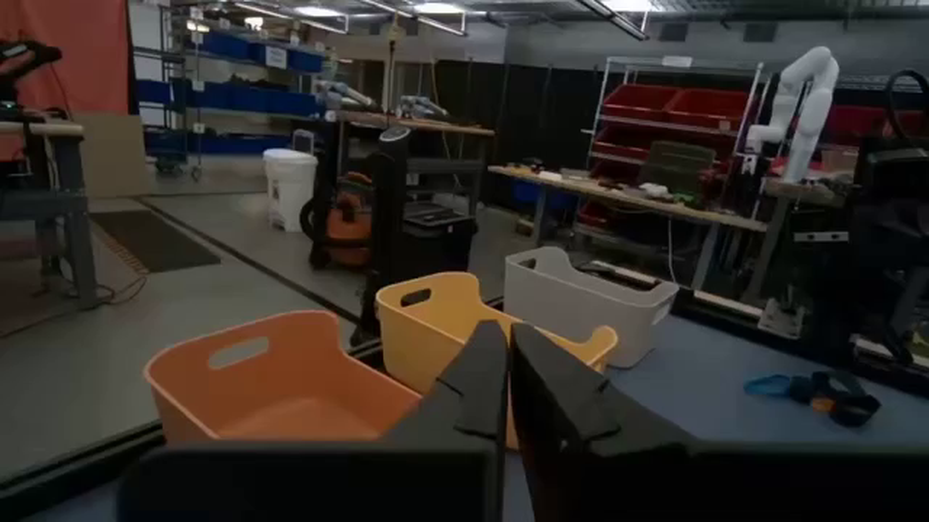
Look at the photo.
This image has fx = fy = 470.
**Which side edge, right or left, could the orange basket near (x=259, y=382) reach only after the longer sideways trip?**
Right

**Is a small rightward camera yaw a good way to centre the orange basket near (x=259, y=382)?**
No

